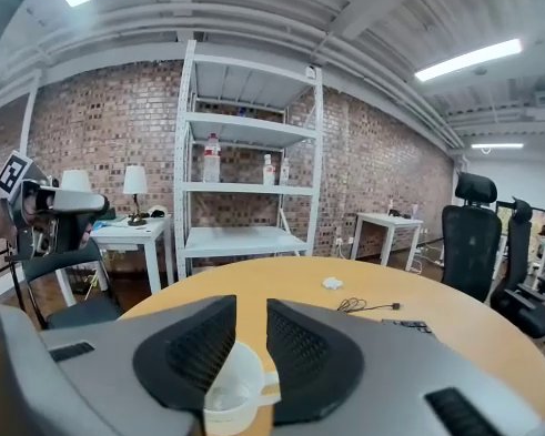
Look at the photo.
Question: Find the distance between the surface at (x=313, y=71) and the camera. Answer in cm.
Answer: Estimated at 97.6 cm.

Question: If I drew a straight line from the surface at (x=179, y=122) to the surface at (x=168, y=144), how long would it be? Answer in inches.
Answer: Estimated: 27.7 in.

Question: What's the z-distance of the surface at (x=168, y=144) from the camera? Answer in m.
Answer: Roughly 1.305 m.

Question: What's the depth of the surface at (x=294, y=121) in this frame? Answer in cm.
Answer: Roughly 161.7 cm.

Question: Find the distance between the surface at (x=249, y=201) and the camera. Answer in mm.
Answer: The surface at (x=249, y=201) sits about 1626 mm away.

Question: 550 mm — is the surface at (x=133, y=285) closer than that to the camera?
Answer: No.

